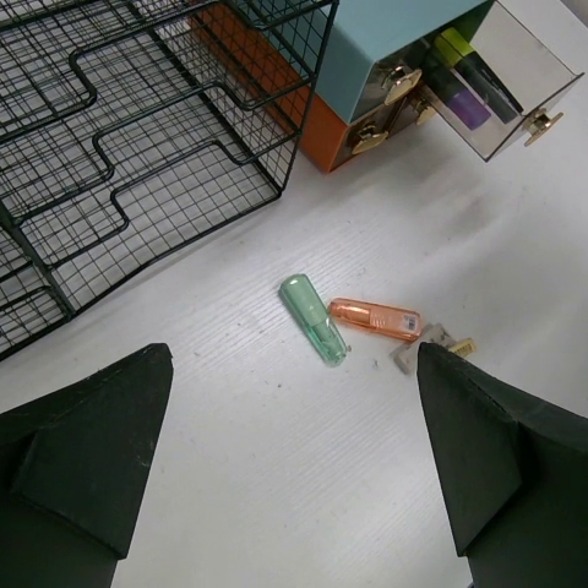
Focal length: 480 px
1. For a person standing where the camera is and facing the same way, which hand, left or right, is farther from the orange tube at (388, 321)?
left
2. If this photo were placed immediately to the left of another photo, would the orange tube at (388, 321) be closer to the join than to this photo's outer edge?
yes
